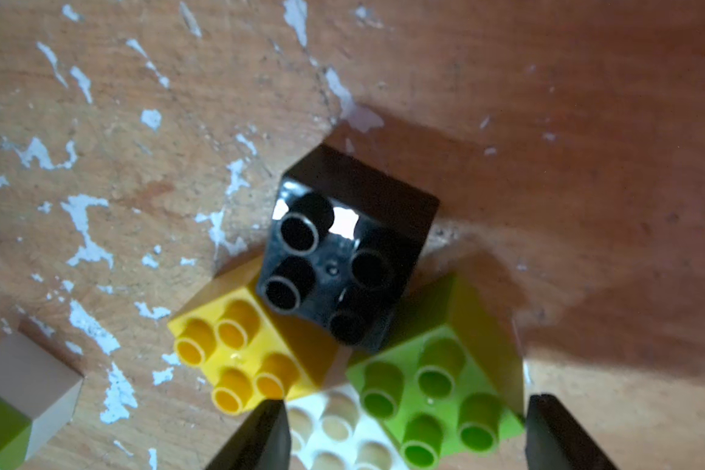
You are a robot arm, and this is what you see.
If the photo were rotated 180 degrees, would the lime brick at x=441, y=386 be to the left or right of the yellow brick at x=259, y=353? Left
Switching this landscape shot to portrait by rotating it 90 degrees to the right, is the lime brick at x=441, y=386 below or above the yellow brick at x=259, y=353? Below
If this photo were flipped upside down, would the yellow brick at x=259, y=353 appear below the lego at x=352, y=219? No
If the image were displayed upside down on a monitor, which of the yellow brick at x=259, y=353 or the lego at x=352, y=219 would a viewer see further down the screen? The lego
